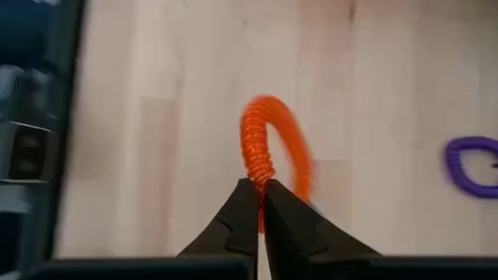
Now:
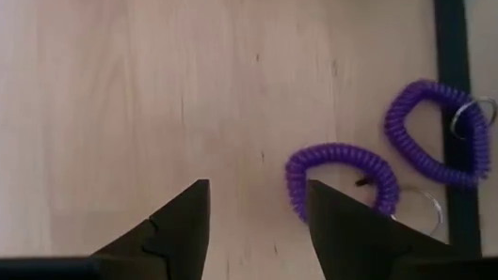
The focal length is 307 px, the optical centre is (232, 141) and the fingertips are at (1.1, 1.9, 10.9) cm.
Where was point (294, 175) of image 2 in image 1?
[452, 152]
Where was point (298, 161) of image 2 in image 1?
[457, 144]
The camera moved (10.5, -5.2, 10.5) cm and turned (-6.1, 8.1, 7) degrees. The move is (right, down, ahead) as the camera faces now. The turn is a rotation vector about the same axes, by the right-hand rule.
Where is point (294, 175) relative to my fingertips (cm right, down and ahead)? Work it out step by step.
Match in image 1: (452, 152)
Lens distortion: small
With the camera's turn undone = (452, 152) rotated by (6.1, -8.1, -7) degrees = (391, 97)
Disparity in x = 391 - 294 = 97 px
Pixels from centre = 391 - 232 = 159 px
Depth = (focal length * move right - pixels from centre * move ahead) / disparity = (307 * 10.5 - 159 * 10.5) / 97 = (3223.5 - 1669.5) / 97 = 1554 / 97 = 16.0 cm
Right of the camera = (x - centre x) * depth / focal length = (294 - 232) * 16.0 / 307 = 3.2 cm
Down from the camera = (y - centre y) * depth / focal length = (175 - 141) * 16.0 / 307 = 1.8 cm
From the fingertips = (right, down, depth) - fingertips = (3.2, 1.8, 16.0) - (1.1, 1.9, 10.9) = (2.1, -0.1, 5.1) cm
Between the fingers? no
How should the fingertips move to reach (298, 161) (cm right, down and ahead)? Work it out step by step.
Match in image 1: (457, 144)
Lens distortion: small
With the camera's turn undone = (457, 144) rotated by (6.1, -8.1, -7) degrees = (395, 90)
Disparity in x = 395 - 298 = 97 px
Pixels from centre = 395 - 232 = 163 px
Depth = (focal length * move right - pixels from centre * move ahead) / disparity = (307 * 10.5 - 163 * 10.5) / 97 = (3223.5 - 1711.5) / 97 = 1512 / 97 = 15.6 cm
Right of the camera = (x - centre x) * depth / focal length = (298 - 232) * 15.6 / 307 = 3.4 cm
Down from the camera = (y - centre y) * depth / focal length = (161 - 141) * 15.6 / 307 = 1.0 cm
From the fingertips = (right, down, depth) - fingertips = (3.4, 1.0, 15.6) - (1.1, 1.9, 10.9) = (2.3, -0.9, 4.7) cm
Between the fingers? no
